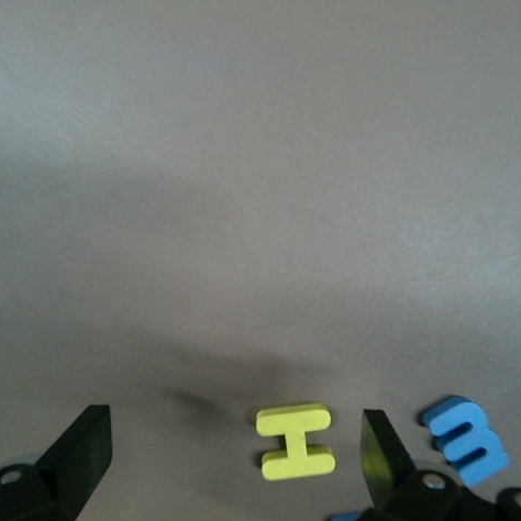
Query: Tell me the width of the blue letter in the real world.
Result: 24 mm
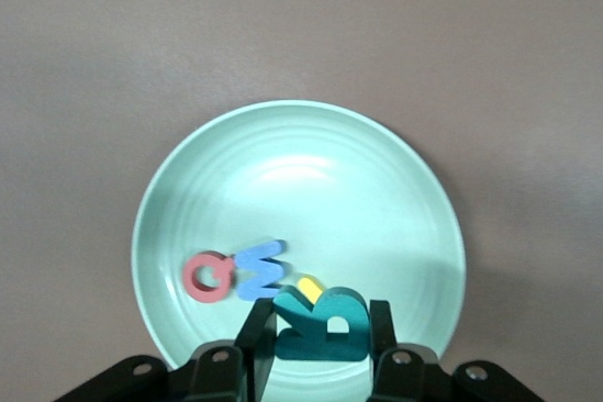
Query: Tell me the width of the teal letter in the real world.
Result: 28 mm
